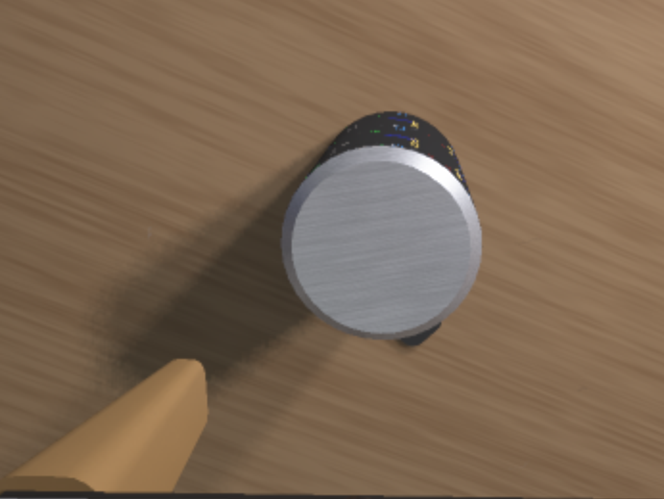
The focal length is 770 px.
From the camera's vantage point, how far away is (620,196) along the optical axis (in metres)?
0.36

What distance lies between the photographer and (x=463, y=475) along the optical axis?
0.40 metres

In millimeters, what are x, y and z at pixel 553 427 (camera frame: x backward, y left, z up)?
(-392, -117, -93)

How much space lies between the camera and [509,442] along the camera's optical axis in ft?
1.30

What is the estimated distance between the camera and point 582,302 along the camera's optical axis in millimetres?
372

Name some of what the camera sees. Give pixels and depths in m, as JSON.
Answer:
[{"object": "can", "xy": [382, 229], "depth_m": 0.247}]

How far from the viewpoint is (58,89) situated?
1.217 feet

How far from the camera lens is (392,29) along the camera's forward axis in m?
0.35

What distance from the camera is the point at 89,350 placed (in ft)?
1.33

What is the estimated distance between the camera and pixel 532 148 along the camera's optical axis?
0.35m
